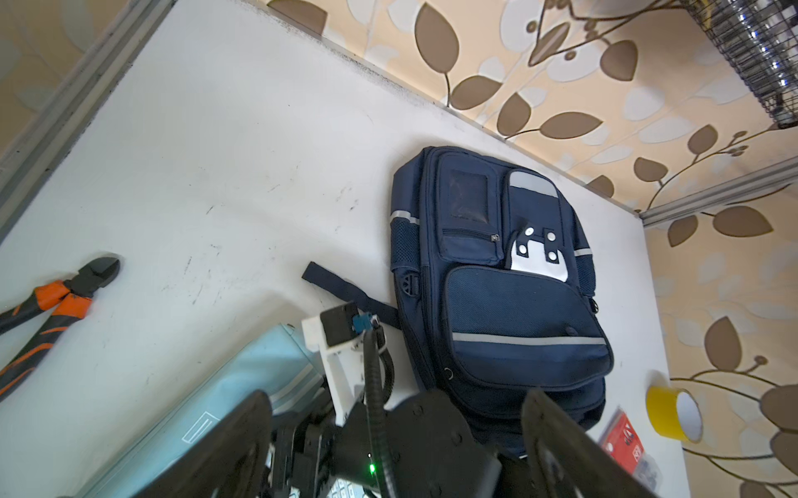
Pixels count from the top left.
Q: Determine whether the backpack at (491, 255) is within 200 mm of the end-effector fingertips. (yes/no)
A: no
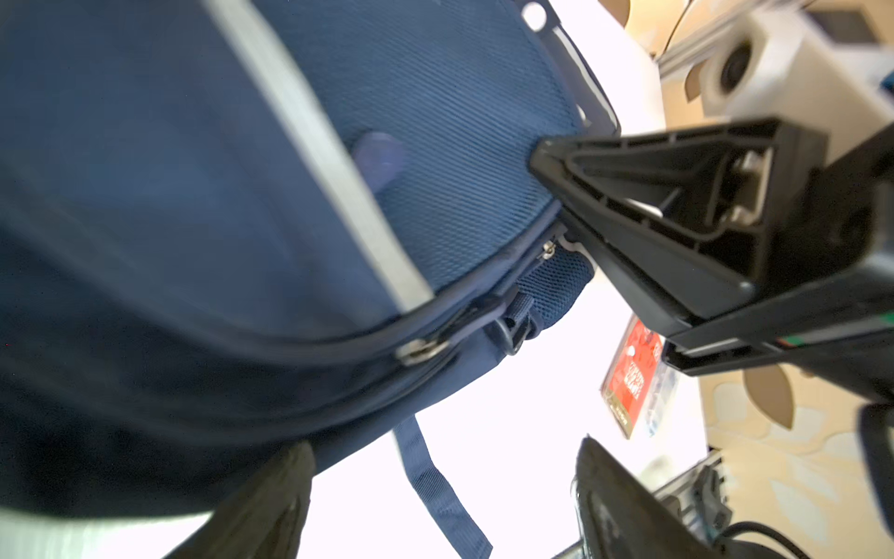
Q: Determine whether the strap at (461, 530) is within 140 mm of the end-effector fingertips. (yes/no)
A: no
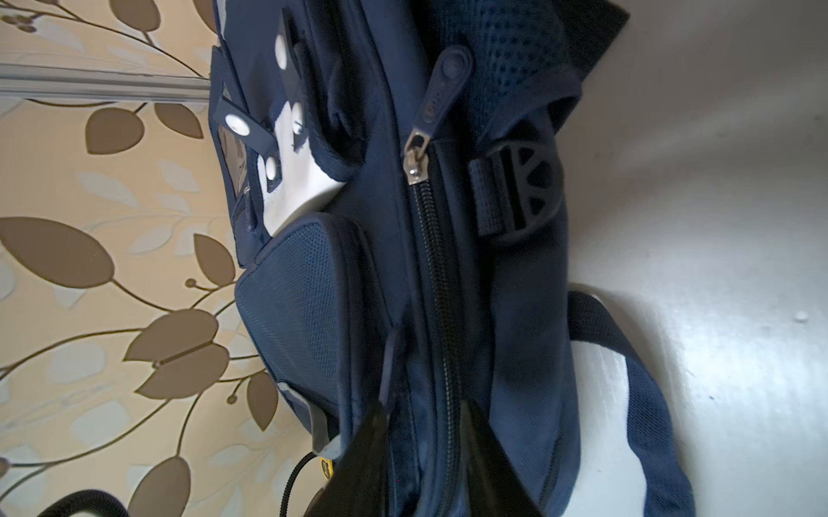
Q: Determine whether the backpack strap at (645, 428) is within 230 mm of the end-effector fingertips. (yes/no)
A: yes
